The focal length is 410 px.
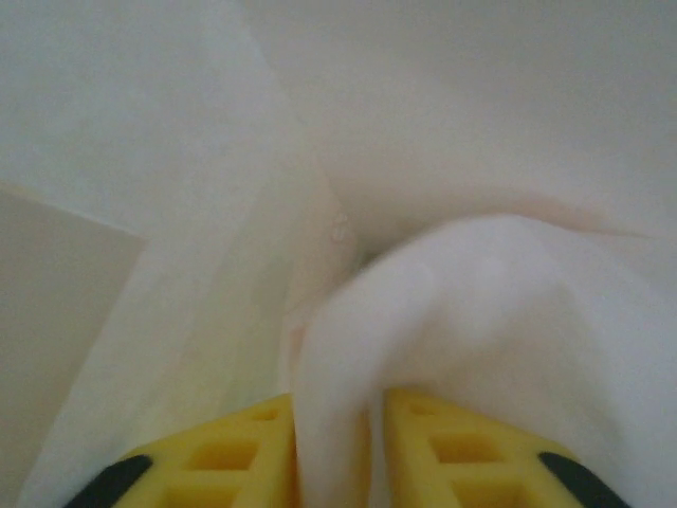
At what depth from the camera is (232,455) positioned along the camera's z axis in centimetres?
7.1

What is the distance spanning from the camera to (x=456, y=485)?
0.057 m

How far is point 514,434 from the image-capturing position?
6.9 centimetres

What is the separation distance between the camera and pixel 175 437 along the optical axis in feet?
0.228

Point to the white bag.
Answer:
(476,297)

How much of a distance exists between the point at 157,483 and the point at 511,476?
0.050 m

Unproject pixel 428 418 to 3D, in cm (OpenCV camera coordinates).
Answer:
(1.6, 3.0, 7.6)

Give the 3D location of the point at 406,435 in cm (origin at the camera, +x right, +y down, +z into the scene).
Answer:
(1.1, 3.1, 6.9)

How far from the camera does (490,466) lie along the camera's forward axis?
0.198 ft

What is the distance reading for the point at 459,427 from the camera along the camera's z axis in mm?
72

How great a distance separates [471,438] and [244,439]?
3.9cm

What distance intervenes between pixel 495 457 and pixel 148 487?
5.3 centimetres

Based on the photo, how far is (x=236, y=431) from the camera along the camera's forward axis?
0.073 meters

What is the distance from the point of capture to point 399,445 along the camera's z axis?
0.232 feet

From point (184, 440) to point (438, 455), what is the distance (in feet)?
0.141

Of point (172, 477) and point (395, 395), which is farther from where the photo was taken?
point (395, 395)
